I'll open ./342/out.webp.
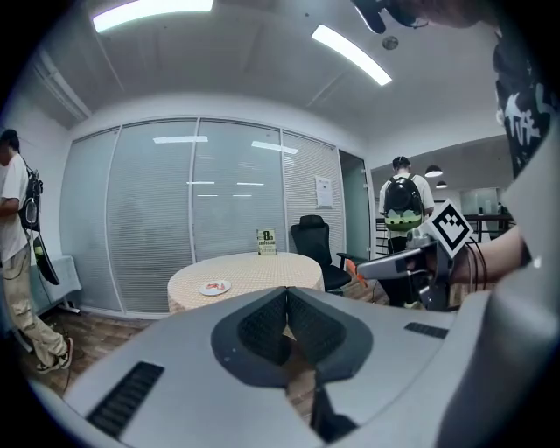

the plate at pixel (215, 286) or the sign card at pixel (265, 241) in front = the plate
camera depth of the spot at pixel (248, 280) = 0.68 meters
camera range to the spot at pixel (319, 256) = 1.58 meters
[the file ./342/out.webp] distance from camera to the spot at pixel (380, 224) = 2.48 meters
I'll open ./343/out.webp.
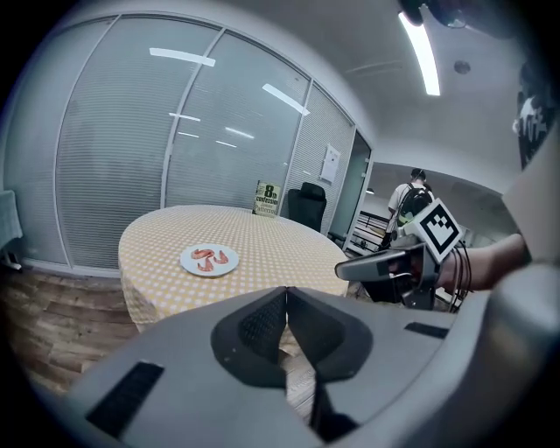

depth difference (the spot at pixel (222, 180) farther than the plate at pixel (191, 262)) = 0.73 meters
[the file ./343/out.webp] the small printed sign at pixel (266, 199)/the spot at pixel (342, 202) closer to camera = the small printed sign at pixel (266, 199)
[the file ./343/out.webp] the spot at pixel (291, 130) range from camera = 1.20 meters
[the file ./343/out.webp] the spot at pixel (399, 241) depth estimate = 0.18 meters
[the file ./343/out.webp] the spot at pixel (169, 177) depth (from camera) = 0.77 meters
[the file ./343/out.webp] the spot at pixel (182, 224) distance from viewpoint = 0.48 meters
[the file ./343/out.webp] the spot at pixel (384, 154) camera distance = 2.16 meters
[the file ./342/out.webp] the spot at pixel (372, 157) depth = 2.36 meters
